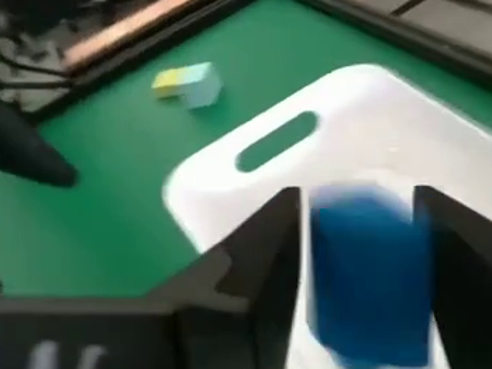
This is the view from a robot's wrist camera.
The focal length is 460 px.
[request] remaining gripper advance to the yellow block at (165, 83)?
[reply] About 35.0 cm.
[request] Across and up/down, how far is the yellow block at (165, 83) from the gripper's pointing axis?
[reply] 15.7 cm left, 6.6 cm down.
